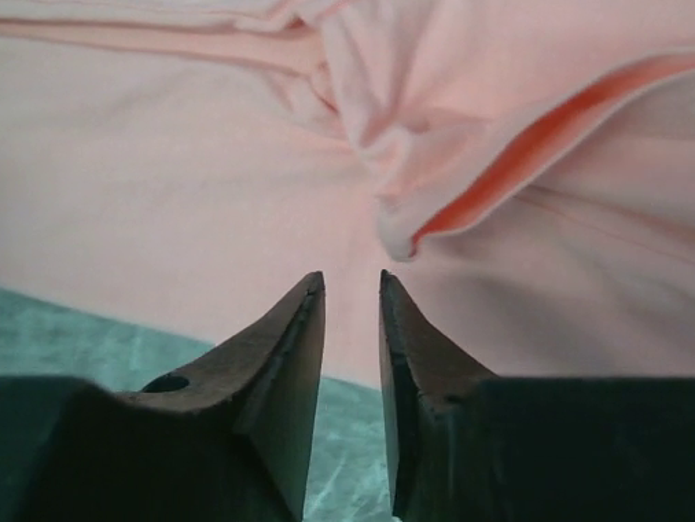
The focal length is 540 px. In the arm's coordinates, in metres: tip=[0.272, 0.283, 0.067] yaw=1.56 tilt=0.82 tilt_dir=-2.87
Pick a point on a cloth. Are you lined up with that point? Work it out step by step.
Cloth: at (131, 50)
Going straight down, the gripper lands at: (396, 259)
Offset right in the image: about -0.105 m
Offset up in the image: about 0.080 m
Image right, in the arm's axes = (cos(yaw), sin(yaw)) = (cos(1.56), sin(1.56)) = (0.011, 1.000)
Image up, in the arm's axes = (-sin(yaw), cos(yaw)) = (-1.000, 0.011)
Move = offset right * image right + offset up * image up = -0.105 * (0.011, 1.000) + 0.080 * (-1.000, 0.011) = (-0.081, -0.104) m
Target = tip + move = (0.272, 0.283) + (-0.081, -0.104) = (0.191, 0.179) m
Distance to move = sqrt((-0.081)^2 + (-0.104)^2) = 0.132 m
Lined up (within 0.02 m)? 0.132 >= 0.02, so no
